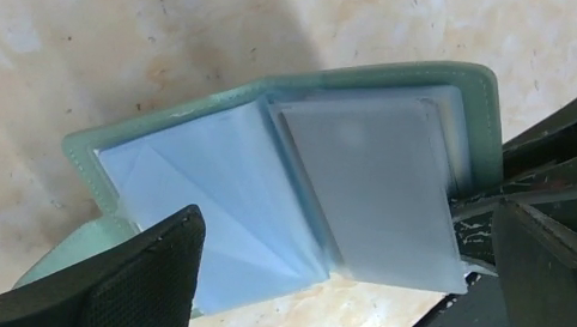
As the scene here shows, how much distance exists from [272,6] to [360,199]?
127 mm

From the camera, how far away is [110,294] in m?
0.094

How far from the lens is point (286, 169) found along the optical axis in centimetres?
19.5

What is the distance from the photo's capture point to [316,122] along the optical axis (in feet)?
0.584

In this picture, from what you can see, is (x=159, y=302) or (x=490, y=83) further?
(x=490, y=83)

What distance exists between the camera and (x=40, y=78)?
22.9 centimetres

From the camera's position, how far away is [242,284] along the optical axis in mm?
224

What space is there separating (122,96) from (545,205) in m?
0.183

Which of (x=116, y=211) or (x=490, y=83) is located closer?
(x=490, y=83)

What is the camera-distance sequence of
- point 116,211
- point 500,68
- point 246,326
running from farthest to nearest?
1. point 500,68
2. point 246,326
3. point 116,211

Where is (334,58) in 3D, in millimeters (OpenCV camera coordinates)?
(26, -59, 286)

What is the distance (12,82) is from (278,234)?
0.412 ft

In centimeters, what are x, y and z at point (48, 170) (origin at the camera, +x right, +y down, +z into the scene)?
(-10.1, 0.3, 23.4)

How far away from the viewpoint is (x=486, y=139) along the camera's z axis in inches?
6.45

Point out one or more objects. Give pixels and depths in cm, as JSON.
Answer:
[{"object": "silvery grey credit card", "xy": [378, 183], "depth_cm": 18.3}, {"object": "card holder", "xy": [199, 117], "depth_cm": 18.8}]

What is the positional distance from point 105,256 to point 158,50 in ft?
0.521

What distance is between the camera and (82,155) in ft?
0.670

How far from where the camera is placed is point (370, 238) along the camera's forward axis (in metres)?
0.201
